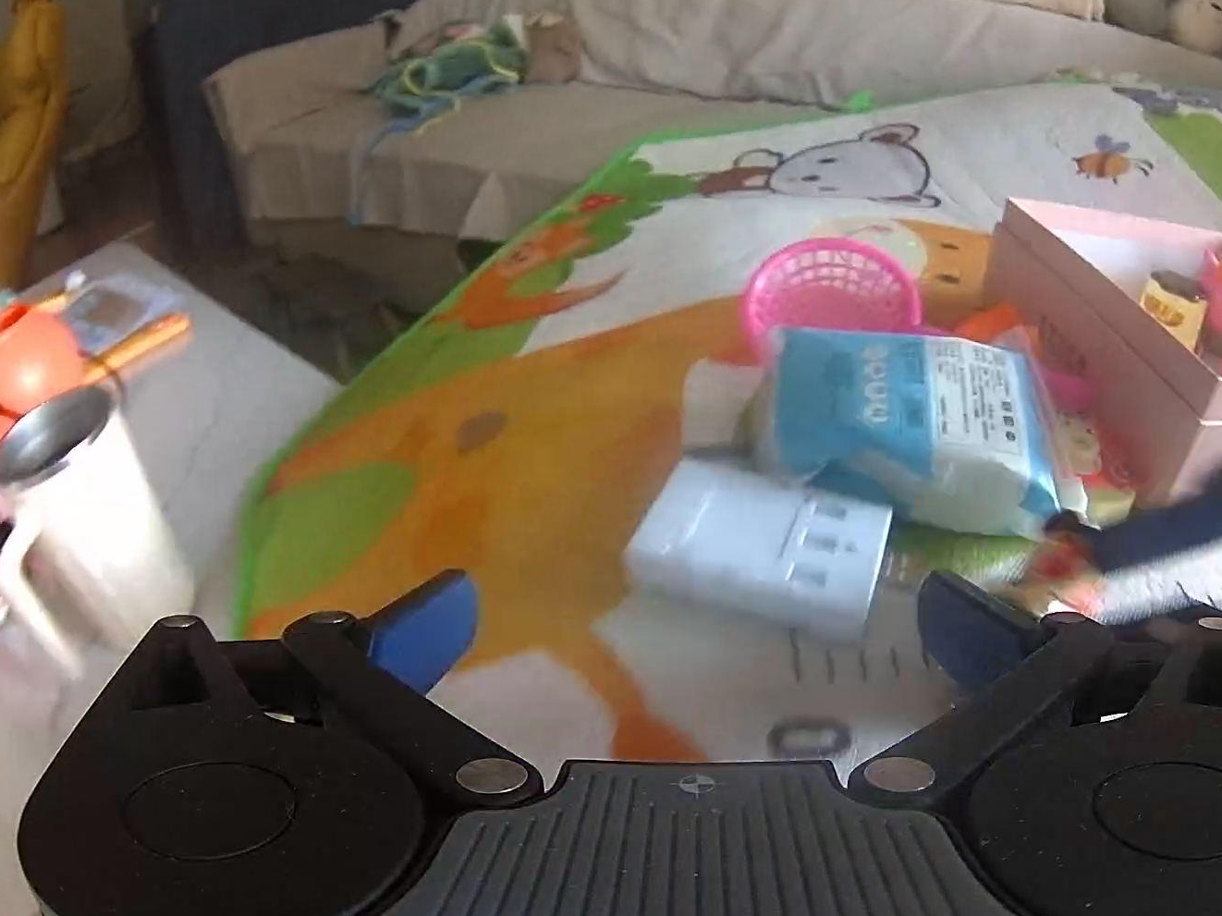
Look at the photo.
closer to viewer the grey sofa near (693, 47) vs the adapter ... the adapter
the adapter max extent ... 0.08 m
